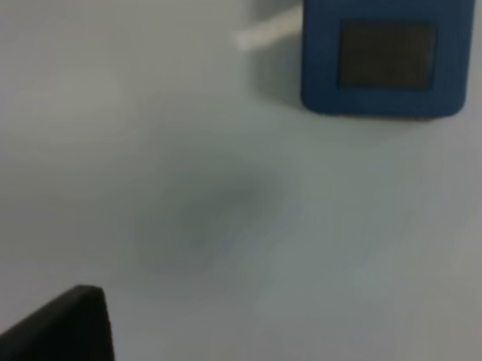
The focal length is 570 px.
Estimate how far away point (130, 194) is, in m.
0.192
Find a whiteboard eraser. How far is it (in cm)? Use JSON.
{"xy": [383, 46], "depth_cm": 16.7}
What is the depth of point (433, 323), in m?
0.212
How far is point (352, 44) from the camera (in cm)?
16.8
